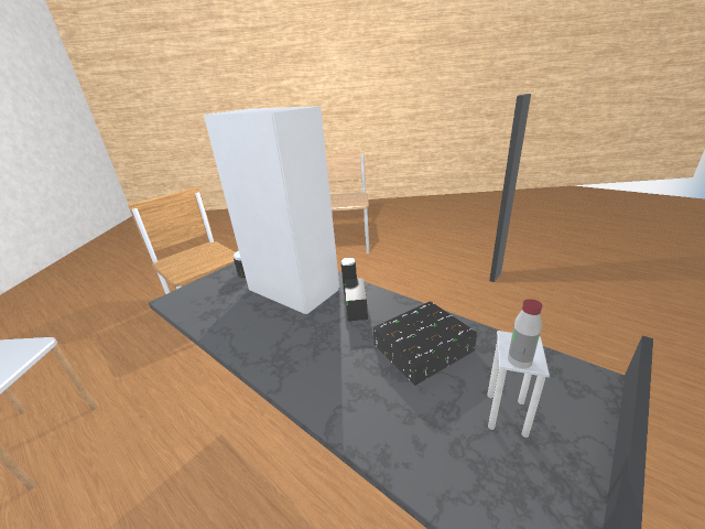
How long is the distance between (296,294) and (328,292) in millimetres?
137

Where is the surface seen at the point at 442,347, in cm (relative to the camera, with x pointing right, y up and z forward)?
(23.2, -21.5, 85.9)

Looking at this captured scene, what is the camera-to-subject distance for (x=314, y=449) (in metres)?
1.45

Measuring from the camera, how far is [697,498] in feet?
3.88

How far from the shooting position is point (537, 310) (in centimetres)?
56.7

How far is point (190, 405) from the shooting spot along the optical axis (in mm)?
1698

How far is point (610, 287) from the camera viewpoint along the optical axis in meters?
2.34

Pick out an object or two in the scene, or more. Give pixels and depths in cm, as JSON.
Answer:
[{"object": "box", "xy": [424, 341], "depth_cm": 88.5}, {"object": "bottle", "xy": [525, 334], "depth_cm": 58.7}]

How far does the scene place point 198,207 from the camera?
223.9 centimetres

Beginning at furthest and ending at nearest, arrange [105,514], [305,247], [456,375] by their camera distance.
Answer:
[105,514], [305,247], [456,375]

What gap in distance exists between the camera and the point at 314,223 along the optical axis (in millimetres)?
1061

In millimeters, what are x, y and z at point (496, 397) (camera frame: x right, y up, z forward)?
(294, -271, 678)

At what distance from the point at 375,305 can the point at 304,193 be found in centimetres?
45.0

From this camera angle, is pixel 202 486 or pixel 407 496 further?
pixel 202 486

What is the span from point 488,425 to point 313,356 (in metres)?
0.48

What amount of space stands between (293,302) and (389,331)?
385 mm

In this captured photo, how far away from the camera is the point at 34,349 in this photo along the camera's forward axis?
4.756ft

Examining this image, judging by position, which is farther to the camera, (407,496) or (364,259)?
(364,259)
